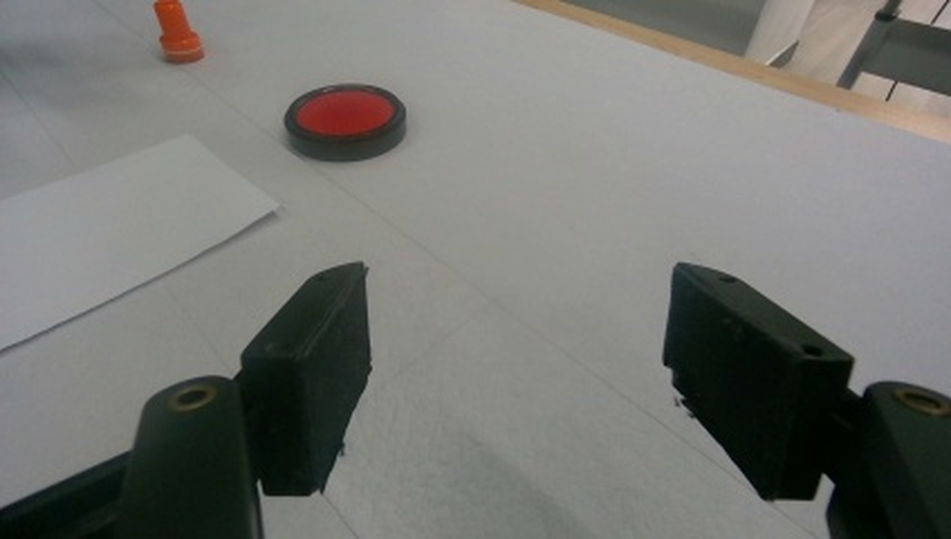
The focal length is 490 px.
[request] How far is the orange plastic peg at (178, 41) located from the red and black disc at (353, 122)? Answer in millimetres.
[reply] 175 mm
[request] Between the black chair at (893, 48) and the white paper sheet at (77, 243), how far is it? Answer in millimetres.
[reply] 1709 mm
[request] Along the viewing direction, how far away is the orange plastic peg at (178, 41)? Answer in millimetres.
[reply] 340 mm
